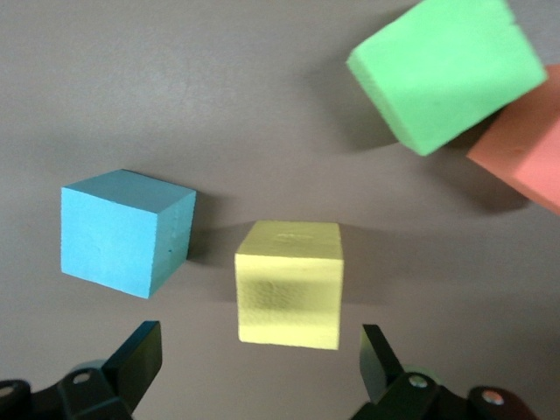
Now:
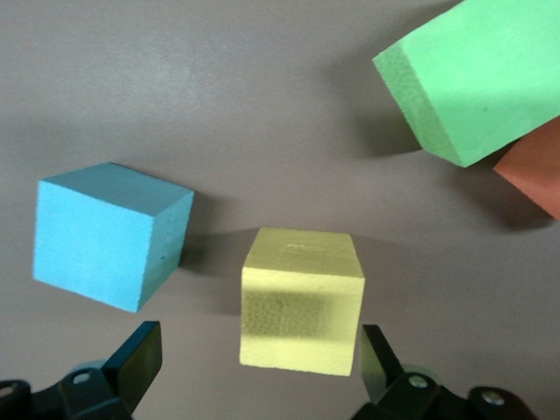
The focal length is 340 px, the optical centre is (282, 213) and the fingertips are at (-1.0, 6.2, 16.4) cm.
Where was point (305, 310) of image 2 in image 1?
[293, 291]
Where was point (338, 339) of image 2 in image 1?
[323, 315]
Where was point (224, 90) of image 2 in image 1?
[217, 99]
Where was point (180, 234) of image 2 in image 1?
[186, 229]
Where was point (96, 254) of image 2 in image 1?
[112, 248]
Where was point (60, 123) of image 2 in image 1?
[78, 137]
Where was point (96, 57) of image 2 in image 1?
[105, 77]
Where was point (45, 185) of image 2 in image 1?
[67, 191]
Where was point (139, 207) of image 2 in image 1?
[146, 206]
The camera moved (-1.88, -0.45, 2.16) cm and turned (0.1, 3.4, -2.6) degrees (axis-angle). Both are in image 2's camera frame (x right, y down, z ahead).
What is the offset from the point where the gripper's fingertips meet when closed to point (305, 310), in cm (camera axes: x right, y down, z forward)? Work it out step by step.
Same point in image 1: (293, 291)
Lens distortion: small
Corrected for the turn = (293, 291) rotated by (-0.1, -3.4, 2.6) degrees = (269, 292)
Disparity in x = 269 - 305 = -36 px
Pixels from centre = 269 - 282 = -13 px
Depth = (focal length × move right - pixels from centre × move ahead) / disparity = (340 × (-1.88) - (-13) × 2.16) / (-36) = (-639.2 - (-28.08)) / (-36) = -611.12 / (-36) = 17.0 cm
Right of the camera = (x - centre x) × depth / focal length = (305 - 282) × 17.0 / 340 = 1.1 cm
Down from the camera = (y - centre y) × depth / focal length = (310 - 213) × 17.0 / 340 = 4.8 cm
From the fingertips = (right, down, depth) - fingertips = (1.1, 4.8, 17.0) - (-1.0, 6.2, 16.4) = (2.1, -1.4, 0.6) cm
Between the fingers? maybe
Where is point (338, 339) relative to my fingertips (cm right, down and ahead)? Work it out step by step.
Same point in image 1: (323, 315)
Lens distortion: small
Corrected for the turn = (323, 315) rotated by (-0.1, -3.4, 2.6) degrees = (298, 316)
Disparity in x = 298 - 338 = -40 px
Pixels from centre = 298 - 282 = 16 px
Depth = (focal length × move right - pixels from centre × move ahead) / disparity = (340 × (-1.88) - 16 × 2.16) / (-40) = (-639.2 - 34.56) / (-40) = -673.76 / (-40) = 16.8 cm
Right of the camera = (x - centre x) × depth / focal length = (338 - 282) × 16.8 / 340 = 2.8 cm
Down from the camera = (y - centre y) × depth / focal length = (339 - 213) × 16.8 / 340 = 6.2 cm
From the fingertips = (right, down, depth) - fingertips = (2.8, 6.2, 16.8) - (-1.0, 6.2, 16.4) = (3.8, 0.0, 0.4) cm
Between the fingers? maybe
